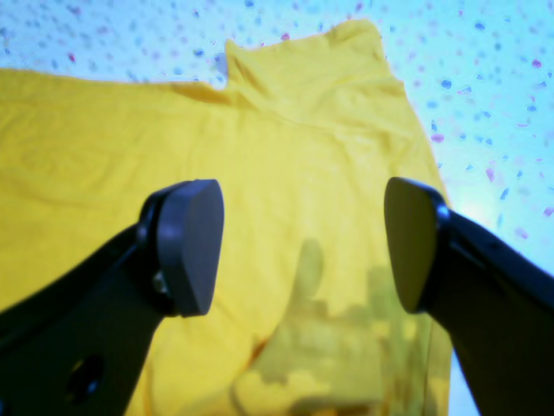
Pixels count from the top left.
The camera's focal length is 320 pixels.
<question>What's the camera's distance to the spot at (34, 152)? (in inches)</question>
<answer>I'd estimate 14.2 inches.</answer>
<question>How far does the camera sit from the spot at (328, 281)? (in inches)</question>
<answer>The spot at (328, 281) sits about 10.8 inches away.</answer>
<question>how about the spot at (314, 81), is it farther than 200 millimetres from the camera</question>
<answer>Yes</answer>
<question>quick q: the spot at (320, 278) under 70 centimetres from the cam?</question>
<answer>Yes</answer>
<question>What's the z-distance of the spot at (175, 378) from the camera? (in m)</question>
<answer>Its depth is about 0.254 metres.</answer>
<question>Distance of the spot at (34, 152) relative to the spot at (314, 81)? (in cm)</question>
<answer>Just about 32.0 centimetres.</answer>
